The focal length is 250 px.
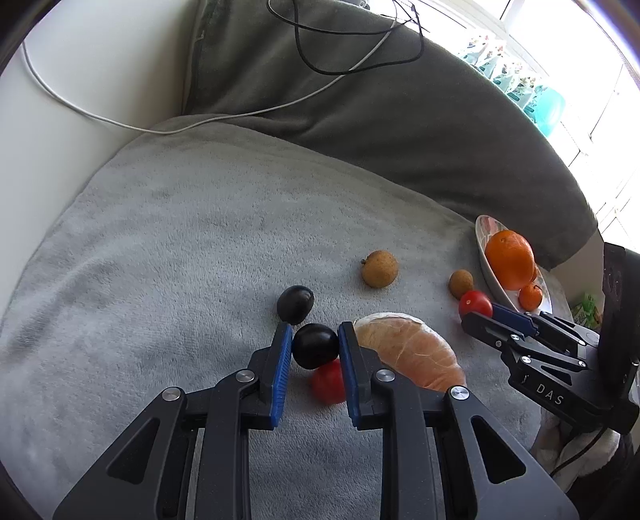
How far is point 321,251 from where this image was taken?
18.2cm

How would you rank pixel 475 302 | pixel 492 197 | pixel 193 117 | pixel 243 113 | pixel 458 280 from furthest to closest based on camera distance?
pixel 492 197, pixel 243 113, pixel 193 117, pixel 458 280, pixel 475 302

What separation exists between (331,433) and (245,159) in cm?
23.0

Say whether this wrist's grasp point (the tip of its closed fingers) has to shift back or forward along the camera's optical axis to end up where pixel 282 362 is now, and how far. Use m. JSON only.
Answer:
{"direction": "back", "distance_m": 0.045}

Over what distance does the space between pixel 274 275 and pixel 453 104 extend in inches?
11.34

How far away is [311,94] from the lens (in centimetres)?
23.9

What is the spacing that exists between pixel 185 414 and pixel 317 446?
0.077m

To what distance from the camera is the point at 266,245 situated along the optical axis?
6.64 inches

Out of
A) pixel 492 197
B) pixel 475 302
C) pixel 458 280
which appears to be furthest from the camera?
pixel 492 197

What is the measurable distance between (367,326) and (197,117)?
28.8 cm

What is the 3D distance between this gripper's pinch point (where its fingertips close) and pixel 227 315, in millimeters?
50

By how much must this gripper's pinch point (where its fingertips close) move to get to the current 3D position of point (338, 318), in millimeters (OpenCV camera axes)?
(15, -1, 25)

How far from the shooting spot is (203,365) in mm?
111

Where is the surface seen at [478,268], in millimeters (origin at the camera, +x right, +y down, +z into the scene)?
(190, 2, 243)

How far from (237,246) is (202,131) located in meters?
0.165

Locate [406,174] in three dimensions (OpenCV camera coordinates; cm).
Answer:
(12.4, -12.7, 30.7)

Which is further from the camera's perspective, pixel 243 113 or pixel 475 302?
pixel 243 113

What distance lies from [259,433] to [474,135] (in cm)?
37.6

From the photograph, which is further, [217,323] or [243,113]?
[243,113]

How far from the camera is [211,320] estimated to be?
126mm

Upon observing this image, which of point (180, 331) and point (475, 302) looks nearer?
point (180, 331)

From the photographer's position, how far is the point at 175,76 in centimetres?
19.7

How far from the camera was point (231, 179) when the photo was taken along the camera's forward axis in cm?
19.4

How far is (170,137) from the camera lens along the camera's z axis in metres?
0.201

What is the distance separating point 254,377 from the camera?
0.074 meters

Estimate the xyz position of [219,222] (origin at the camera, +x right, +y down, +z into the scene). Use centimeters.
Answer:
(-6.9, -3.2, 16.6)

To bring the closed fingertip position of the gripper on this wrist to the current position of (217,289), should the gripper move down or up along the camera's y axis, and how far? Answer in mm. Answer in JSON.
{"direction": "up", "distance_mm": 21}
